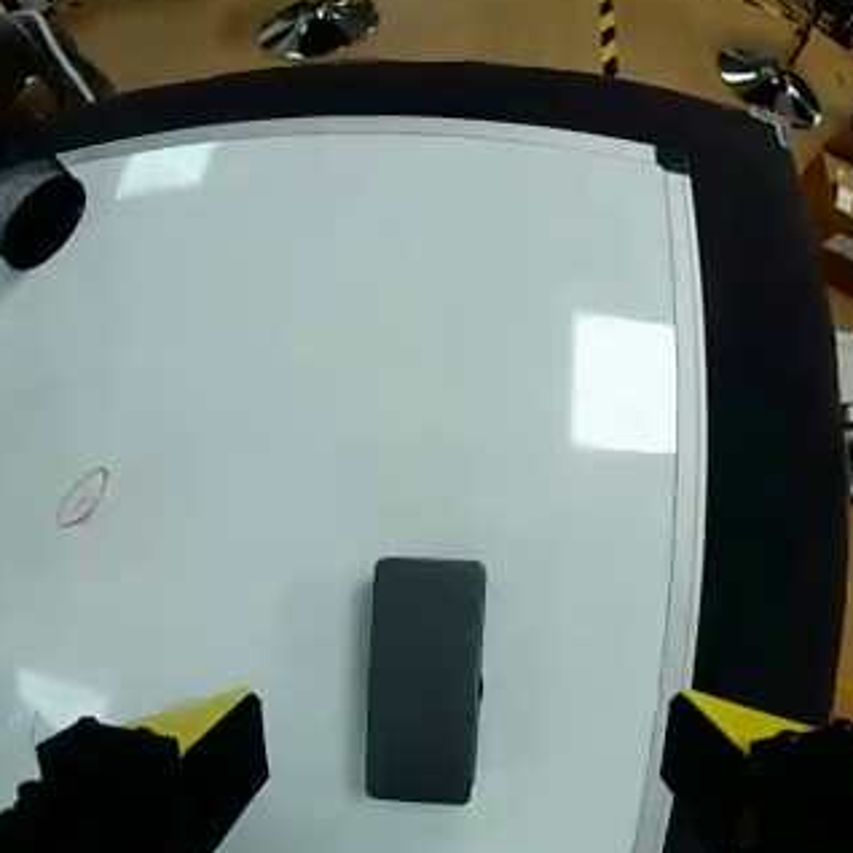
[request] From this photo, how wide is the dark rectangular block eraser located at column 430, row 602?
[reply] Maybe 4.7 centimetres.
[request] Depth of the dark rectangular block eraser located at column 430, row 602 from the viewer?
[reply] 23.9 centimetres from the camera.
